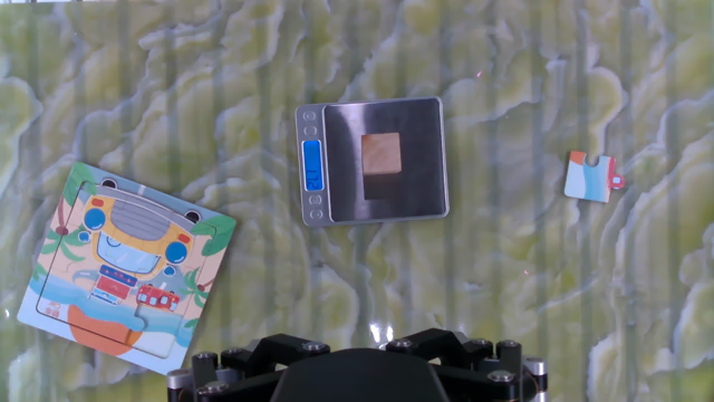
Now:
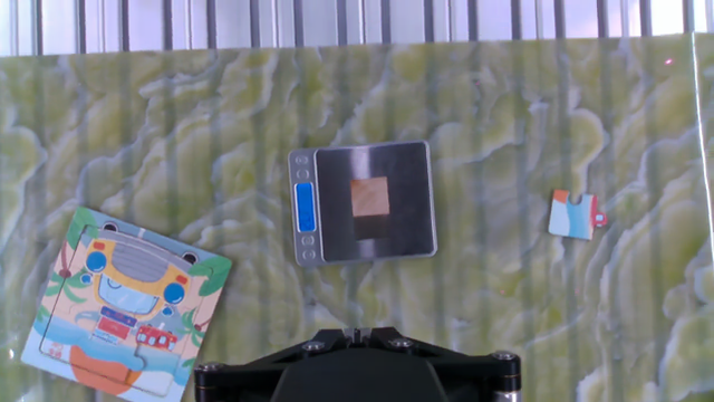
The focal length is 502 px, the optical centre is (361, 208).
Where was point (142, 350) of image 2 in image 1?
[142, 310]
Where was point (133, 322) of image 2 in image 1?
[133, 281]
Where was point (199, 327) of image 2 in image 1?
[202, 288]
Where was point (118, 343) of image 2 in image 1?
[118, 303]
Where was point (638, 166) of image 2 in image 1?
[658, 127]
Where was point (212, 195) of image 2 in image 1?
[215, 153]
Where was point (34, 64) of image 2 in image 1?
[27, 12]
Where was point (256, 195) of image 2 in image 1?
[261, 153]
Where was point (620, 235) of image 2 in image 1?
[637, 198]
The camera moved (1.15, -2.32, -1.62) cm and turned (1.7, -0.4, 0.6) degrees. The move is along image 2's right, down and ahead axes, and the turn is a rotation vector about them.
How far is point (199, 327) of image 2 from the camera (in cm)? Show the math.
Match in image 1: (202, 288)
Lens distortion: small
With the camera's turn undone = (202, 288) rotated by (-1.7, 0.4, -0.6) degrees = (206, 305)
Parallax in y = 305 − 327 = -22 px
Pixels from centre = 305 − 208 = 97 px
Depth = (focal length × move down − pixels from centre × move ahead) ÷ parallax = (502 × (-2.32) − 97 × (-1.62)) ÷ (-22) = (-1164.64 − (-157.14)) ÷ (-22) = -1007.5 ÷ (-22) = 45.8 cm
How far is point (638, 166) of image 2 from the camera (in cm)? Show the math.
Match in image 1: (658, 127)
Lens distortion: small
With the camera's turn undone = (658, 127) rotated by (-1.7, 0.4, -0.6) degrees = (661, 139)
Parallax in y = 139 − 166 = -27 px
Pixels from centre = 139 − 208 = -69 px
Depth = (focal length × move down − pixels from centre × move ahead) ÷ parallax = (502 × (-2.32) − (-69) × (-1.62)) ÷ (-27) = (-1164.64 − 111.78) ÷ (-27) = -1276.42 ÷ (-27) = 47.3 cm
